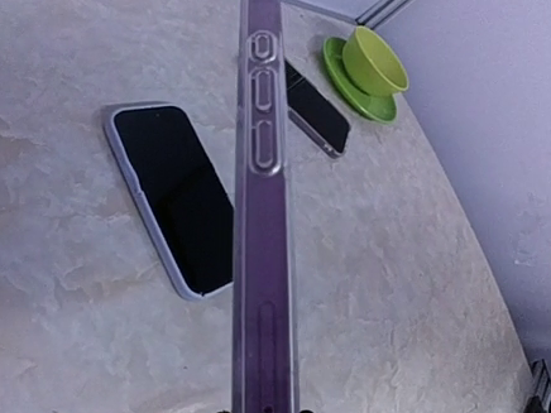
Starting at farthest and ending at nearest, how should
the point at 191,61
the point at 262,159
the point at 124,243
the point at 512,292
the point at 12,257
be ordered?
the point at 512,292, the point at 191,61, the point at 124,243, the point at 12,257, the point at 262,159

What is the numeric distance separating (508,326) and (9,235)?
70.2 cm

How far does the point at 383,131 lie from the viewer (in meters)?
0.620

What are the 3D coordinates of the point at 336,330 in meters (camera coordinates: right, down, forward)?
(0.054, 0.107, 0.376)

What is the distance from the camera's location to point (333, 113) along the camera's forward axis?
0.520 meters

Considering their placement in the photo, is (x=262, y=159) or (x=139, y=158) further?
(x=139, y=158)

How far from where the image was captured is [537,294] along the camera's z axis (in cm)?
69.9

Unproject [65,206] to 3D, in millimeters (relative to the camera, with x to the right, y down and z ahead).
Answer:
(-133, 0, 261)

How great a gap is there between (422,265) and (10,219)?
0.450 metres

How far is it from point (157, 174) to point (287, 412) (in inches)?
10.23

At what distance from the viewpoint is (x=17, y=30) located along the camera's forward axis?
0.287 metres

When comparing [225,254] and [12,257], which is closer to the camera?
[12,257]

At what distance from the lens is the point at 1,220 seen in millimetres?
229

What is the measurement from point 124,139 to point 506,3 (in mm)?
699

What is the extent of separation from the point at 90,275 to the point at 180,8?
0.310m

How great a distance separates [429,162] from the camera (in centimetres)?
68.7

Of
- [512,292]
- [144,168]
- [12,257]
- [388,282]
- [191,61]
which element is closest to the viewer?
[12,257]

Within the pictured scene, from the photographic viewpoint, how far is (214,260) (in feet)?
1.013

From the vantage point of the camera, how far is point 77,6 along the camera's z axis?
339mm

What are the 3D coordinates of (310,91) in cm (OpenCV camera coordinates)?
(4.1, -13.3, 50.6)

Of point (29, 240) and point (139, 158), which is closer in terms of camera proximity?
point (29, 240)

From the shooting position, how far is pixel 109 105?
0.320 m

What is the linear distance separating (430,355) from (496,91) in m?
0.493
